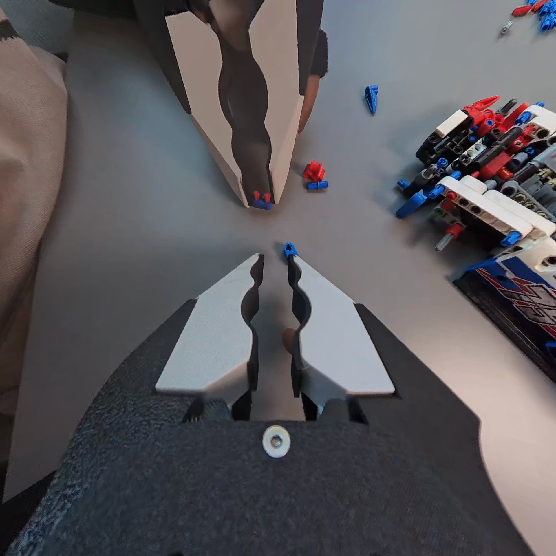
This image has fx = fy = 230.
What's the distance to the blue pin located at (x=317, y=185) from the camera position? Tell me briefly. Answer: About 176 mm.
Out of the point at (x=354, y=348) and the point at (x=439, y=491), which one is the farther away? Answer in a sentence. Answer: I think the point at (x=354, y=348).
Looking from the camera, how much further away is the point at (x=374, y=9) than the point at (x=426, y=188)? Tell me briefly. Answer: Looks like 41 mm.
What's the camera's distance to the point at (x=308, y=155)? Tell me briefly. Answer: Somewhere near 187 mm.
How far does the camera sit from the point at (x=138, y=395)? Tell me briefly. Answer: 62 mm from the camera.
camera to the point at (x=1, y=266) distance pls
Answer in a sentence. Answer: It's roughly 152 mm from the lens.
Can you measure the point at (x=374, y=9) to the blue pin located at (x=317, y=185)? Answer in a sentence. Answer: It comes to 192 mm.
